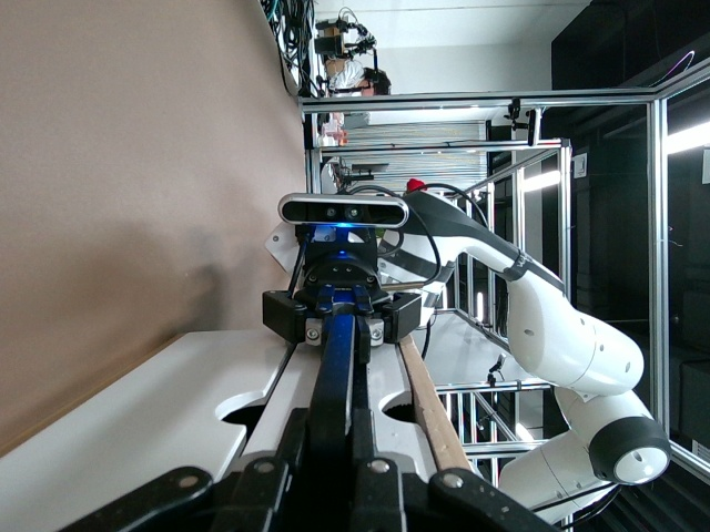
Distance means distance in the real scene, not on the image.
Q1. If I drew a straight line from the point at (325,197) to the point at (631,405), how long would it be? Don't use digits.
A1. five hundred twelve millimetres

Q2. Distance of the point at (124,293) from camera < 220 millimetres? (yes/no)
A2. no

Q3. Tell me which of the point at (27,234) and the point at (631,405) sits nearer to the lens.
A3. the point at (27,234)

